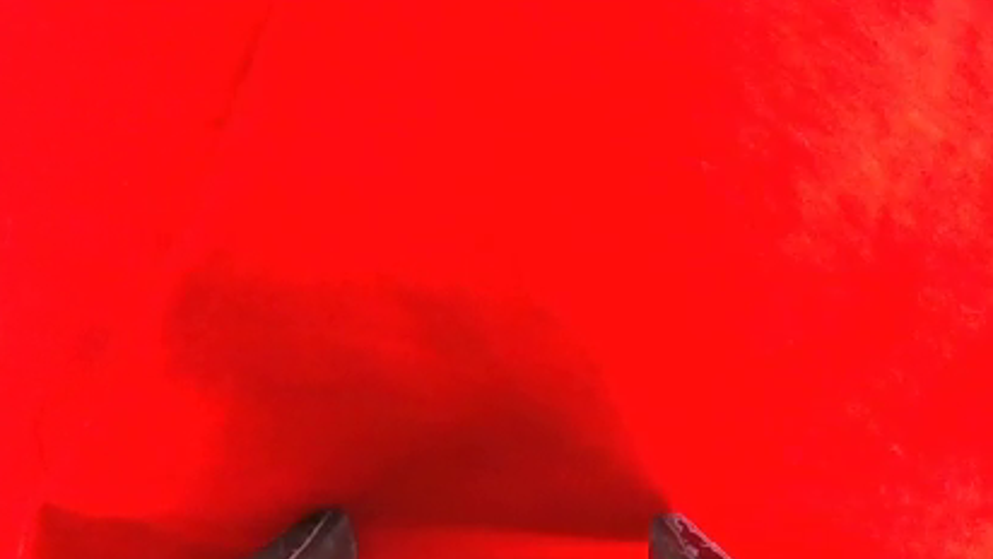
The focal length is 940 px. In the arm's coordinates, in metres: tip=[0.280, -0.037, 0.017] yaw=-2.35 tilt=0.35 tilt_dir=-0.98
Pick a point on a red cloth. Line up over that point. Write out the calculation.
Red cloth: at (519, 174)
Where the gripper would land: (496, 531)
Error right in the picture ~ 0.005 m
Error up in the picture ~ 0.057 m
Picture right, in the arm's axes = (cos(yaw), sin(yaw)) = (cos(-2.35), sin(-2.35)) = (-0.703, -0.711)
Picture up, in the arm's axes = (-sin(yaw), cos(yaw)) = (0.711, -0.703)
Move = error right * picture right + error up * picture up = 0.005 * (-0.703, -0.711) + 0.057 * (0.711, -0.703) = (0.037, -0.044) m
New position = tip + move = (0.280, -0.037) + (0.037, -0.044) = (0.317, -0.081) m
Length of the move = sqrt(0.037**2 + (-0.044)**2) = 0.057 m
Lined up before the move (within 0.02 m)? 0.057 >= 0.02, so no
